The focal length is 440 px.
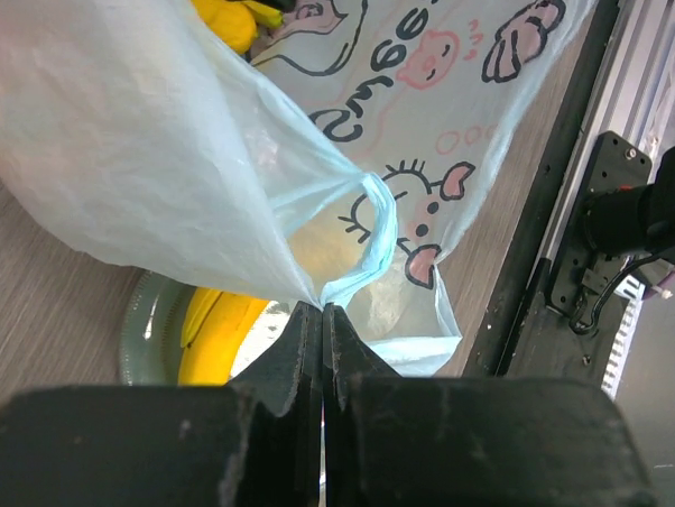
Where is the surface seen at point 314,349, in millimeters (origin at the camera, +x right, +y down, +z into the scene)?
(-5, 22, 100)

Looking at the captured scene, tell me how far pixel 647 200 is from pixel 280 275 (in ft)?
1.210

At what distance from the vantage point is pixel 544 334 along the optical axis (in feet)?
1.369

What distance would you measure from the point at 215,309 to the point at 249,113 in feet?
0.401

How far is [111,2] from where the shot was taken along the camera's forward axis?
15.4 cm

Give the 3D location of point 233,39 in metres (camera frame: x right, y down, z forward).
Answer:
(-0.068, -0.140, 0.287)

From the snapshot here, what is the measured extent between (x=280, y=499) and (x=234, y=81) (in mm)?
168

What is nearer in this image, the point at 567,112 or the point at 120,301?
the point at 120,301

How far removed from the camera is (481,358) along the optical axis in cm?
41.2

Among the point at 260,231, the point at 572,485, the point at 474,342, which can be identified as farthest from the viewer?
the point at 474,342

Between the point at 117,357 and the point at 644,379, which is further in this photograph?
the point at 644,379

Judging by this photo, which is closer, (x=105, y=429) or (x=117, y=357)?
(x=105, y=429)

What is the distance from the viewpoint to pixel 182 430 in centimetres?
3.1

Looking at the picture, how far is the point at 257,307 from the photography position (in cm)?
26.8

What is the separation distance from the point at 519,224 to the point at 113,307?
0.368 meters

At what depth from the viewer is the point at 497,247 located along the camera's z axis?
413 millimetres

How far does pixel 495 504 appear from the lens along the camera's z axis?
0.095 feet

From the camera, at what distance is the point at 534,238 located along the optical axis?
1.453ft

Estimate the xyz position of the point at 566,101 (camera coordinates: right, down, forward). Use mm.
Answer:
(242, -160, 465)

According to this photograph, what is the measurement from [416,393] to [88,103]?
182mm

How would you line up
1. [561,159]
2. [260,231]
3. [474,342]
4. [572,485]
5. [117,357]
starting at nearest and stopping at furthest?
[572,485] < [260,231] < [117,357] < [474,342] < [561,159]

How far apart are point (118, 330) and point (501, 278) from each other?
33.7 centimetres

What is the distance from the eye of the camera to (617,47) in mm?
488
